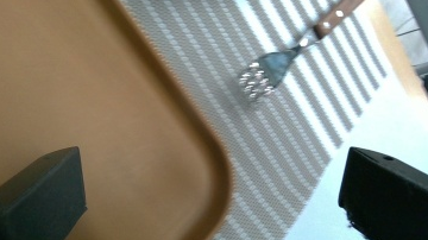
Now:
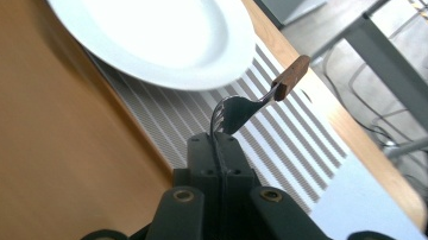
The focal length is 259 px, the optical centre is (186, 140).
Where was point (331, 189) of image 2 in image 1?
[365, 114]
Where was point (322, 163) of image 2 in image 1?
[360, 83]
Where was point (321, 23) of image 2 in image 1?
out of view
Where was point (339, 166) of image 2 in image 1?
[377, 88]
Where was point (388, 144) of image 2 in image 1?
hidden
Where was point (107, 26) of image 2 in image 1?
out of view
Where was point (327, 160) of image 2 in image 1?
[366, 80]
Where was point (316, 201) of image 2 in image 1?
[349, 130]
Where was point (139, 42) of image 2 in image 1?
out of view
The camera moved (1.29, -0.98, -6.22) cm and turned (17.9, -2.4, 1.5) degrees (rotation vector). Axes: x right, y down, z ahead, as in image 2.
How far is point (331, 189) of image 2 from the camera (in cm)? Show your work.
Same point in image 1: (365, 114)
Lens distortion: small
Corrected for the turn = (365, 114) rotated by (-17.9, 2.4, -1.5) degrees = (385, 191)
Parallax in x = 385 − 331 = 54 px
Pixels from centre = 385 − 186 = 199 px
Depth = (focal length × move right − pixels from centre × move ahead) ÷ parallax = (259 × 1.29 − 199 × (-6.22)) ÷ 54 = (334.11 − (-1237.78)) ÷ 54 = 1571.89 ÷ 54 = 29.1 cm
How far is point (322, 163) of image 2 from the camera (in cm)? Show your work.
Same point in image 1: (360, 83)
Lens distortion: small
Corrected for the turn = (360, 83) rotated by (-17.9, 2.4, -1.5) degrees = (372, 160)
Parallax in x = 372 − 322 = 50 px
Pixels from centre = 372 − 186 = 186 px
Depth = (focal length × move right − pixels from centre × move ahead) ÷ parallax = (259 × 1.29 − 186 × (-6.22)) ÷ 50 = (334.11 − (-1156.92)) ÷ 50 = 1491.03 ÷ 50 = 29.8 cm
